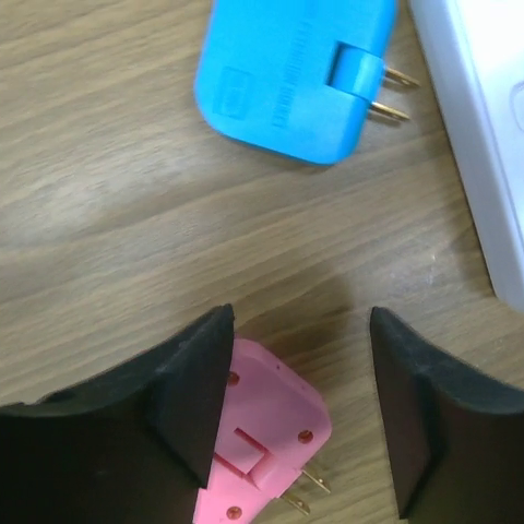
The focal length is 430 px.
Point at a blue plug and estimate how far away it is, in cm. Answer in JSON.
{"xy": [293, 76], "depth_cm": 13.5}
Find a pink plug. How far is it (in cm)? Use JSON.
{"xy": [262, 436], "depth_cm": 15.2}
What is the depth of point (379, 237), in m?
0.166
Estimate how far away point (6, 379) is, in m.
0.154
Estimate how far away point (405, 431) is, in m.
0.091
